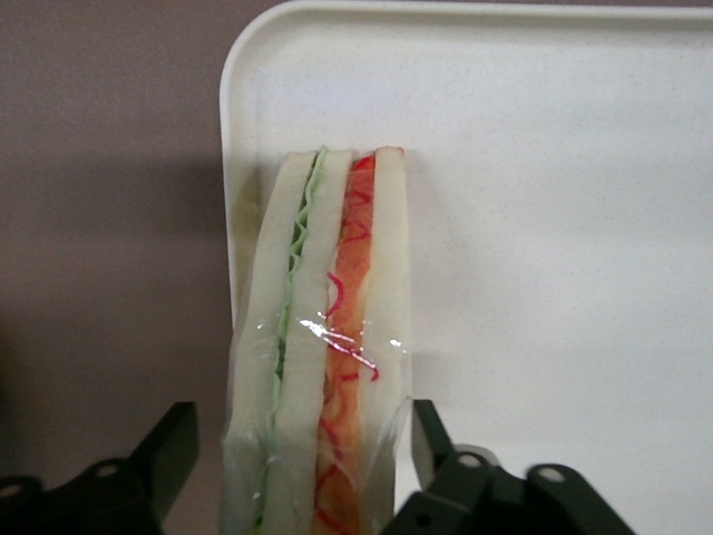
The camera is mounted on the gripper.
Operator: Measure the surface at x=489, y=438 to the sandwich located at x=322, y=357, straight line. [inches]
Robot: Approx. 4.9 inches
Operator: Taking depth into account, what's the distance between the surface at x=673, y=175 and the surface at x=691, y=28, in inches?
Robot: Approx. 2.1 inches
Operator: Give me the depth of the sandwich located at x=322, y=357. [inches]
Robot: Approx. 5.3 inches
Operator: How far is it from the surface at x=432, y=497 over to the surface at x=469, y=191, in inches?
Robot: Approx. 4.9 inches
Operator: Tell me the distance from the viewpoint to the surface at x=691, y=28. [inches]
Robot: Approx. 6.2 inches
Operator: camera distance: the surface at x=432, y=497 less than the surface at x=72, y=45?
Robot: Yes
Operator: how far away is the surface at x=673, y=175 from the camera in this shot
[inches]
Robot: Approx. 6.8 inches
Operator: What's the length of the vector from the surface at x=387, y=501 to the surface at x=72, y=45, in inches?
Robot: Approx. 8.1 inches
